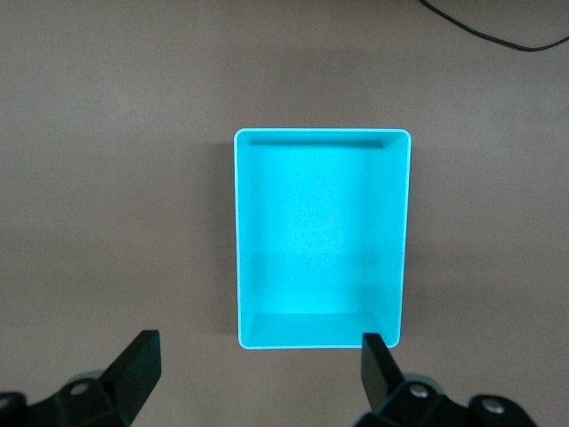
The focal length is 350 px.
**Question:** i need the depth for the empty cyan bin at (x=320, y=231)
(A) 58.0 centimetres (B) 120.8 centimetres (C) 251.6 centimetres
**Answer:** (A) 58.0 centimetres

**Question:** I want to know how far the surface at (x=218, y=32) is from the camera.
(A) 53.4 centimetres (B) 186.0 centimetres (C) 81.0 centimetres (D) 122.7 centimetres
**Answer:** (A) 53.4 centimetres

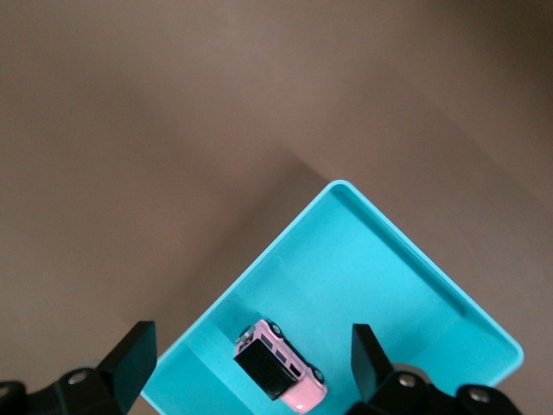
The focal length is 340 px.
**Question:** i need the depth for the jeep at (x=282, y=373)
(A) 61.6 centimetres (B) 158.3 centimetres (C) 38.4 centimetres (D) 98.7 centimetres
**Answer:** (C) 38.4 centimetres

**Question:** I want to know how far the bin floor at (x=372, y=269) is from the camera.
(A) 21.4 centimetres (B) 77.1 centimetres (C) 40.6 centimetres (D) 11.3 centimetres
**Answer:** (C) 40.6 centimetres

